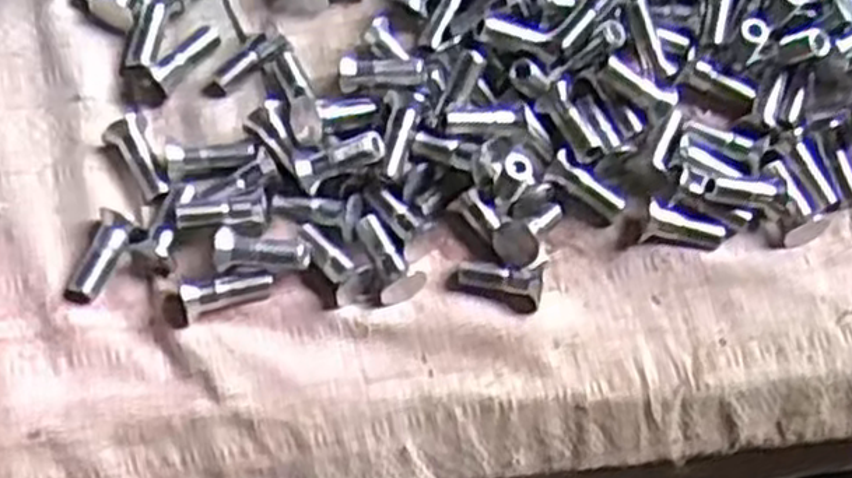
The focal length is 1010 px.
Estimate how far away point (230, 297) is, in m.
0.40
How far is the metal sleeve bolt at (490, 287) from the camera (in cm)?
40.6
